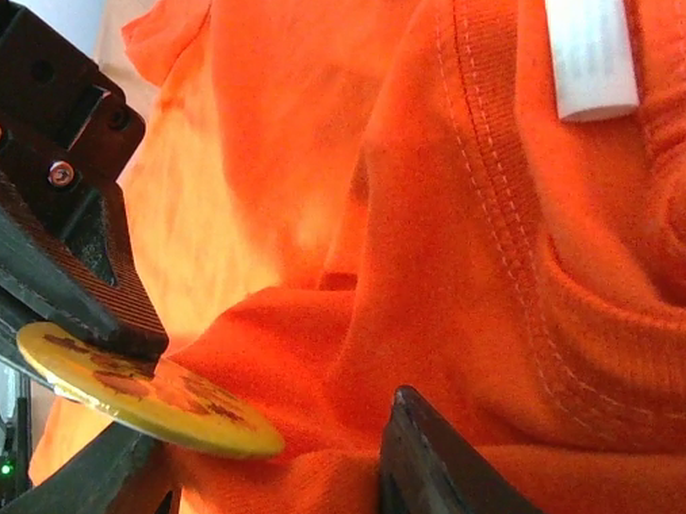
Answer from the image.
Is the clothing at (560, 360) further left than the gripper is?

no

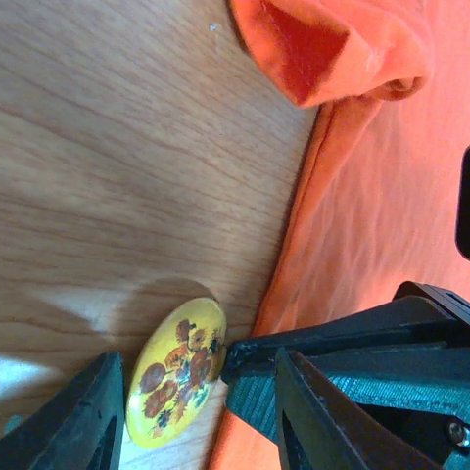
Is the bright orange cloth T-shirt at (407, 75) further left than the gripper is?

no

